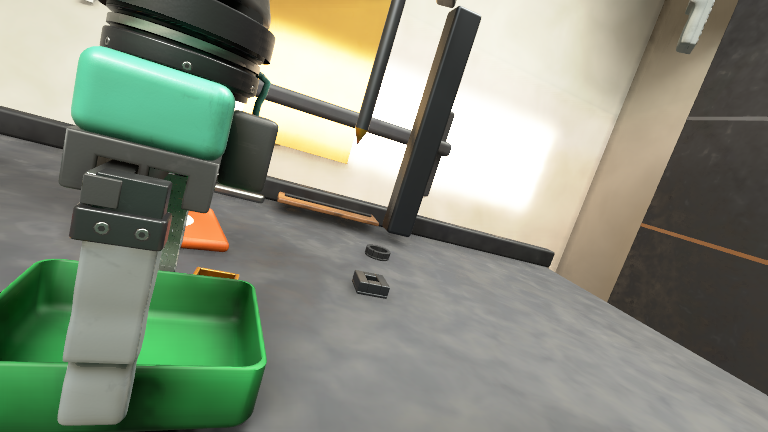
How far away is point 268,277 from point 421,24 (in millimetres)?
2078

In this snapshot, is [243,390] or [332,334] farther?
[332,334]

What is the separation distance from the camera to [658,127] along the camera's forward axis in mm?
2246

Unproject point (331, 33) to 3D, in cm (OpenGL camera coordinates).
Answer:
(-27.3, 95.0, -197.7)

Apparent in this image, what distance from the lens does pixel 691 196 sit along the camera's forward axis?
1360 millimetres

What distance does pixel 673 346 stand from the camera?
562 millimetres

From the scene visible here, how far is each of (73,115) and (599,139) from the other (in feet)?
9.573

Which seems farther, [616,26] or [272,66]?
[616,26]

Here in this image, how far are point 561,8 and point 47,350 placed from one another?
2.738m

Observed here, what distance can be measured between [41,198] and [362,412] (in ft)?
1.308

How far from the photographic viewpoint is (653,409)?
34.4 cm

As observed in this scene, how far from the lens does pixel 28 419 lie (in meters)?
0.149

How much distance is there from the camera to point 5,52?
169.5 cm

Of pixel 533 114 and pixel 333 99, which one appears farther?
pixel 533 114

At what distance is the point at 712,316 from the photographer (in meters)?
1.213

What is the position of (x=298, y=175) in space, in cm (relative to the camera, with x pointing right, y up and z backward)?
(-48.0, 22.8, -213.3)

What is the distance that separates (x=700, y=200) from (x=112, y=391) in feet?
5.575

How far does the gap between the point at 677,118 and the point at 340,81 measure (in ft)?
6.257

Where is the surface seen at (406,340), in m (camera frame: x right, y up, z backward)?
(0.020, -0.108, -0.329)

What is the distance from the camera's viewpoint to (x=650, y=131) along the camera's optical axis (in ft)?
7.510

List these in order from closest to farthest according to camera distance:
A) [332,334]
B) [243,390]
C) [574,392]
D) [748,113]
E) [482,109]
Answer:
[243,390] < [332,334] < [574,392] < [748,113] < [482,109]

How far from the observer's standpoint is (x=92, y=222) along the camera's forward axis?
11.8cm

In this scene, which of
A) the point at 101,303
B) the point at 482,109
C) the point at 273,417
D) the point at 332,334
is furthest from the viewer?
the point at 482,109
